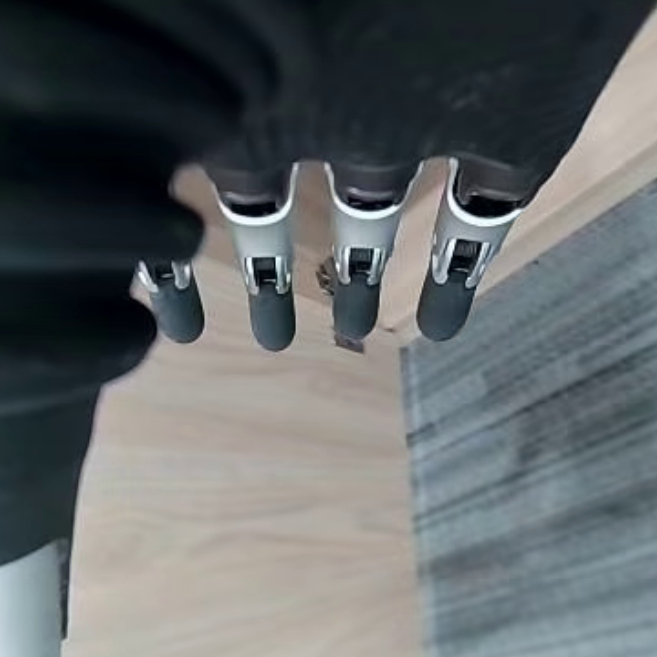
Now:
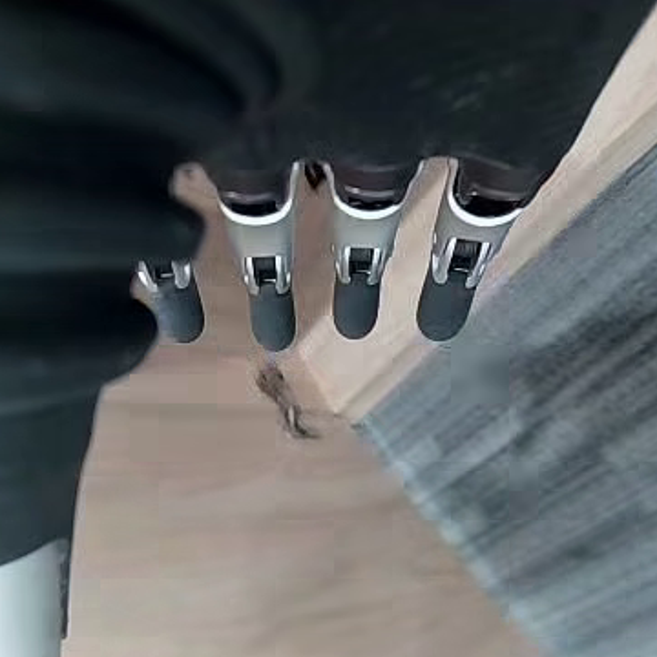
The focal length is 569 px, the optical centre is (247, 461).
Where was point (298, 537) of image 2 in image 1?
[325, 447]
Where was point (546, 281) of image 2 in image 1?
[636, 222]
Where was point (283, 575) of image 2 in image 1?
[305, 481]
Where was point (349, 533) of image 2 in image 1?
[374, 457]
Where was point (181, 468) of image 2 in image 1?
[222, 346]
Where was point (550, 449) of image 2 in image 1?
[600, 401]
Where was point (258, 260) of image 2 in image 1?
on the gripper
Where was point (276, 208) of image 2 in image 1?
on the gripper
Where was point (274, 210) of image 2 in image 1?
on the gripper
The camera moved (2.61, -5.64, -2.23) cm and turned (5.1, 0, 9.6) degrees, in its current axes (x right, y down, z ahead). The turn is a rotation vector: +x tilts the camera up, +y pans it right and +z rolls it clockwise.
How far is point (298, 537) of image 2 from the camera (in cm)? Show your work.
In image 1: (325, 447)
Lens distortion: small
Without the rotation = (325, 447) rotated by (-5.1, 0, -9.6) degrees = (326, 485)
Disparity in y = 485 - 537 = -52 px
Pixels from centre = 485 - 461 = 24 px
Depth = (focal length * move down - pixels from centre * move ahead) / disparity = (569 * (-5.64) - 24 * (-2.23)) / (-52) = (-3209.16 - (-53.52)) / (-52) = -3155.64 / (-52) = 60.7 cm
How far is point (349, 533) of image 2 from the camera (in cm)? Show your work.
In image 1: (374, 457)
Lens distortion: small
Without the rotation = (374, 457) rotated by (-5.1, 0, -9.6) degrees = (376, 486)
Disparity in y = 486 - 533 = -47 px
Pixels from centre = 486 - 461 = 25 px
Depth = (focal length * move down - pixels from centre * move ahead) / disparity = (569 * (-5.64) - 25 * (-2.23)) / (-47) = (-3209.16 - (-55.75)) / (-47) = -3153.41 / (-47) = 67.1 cm
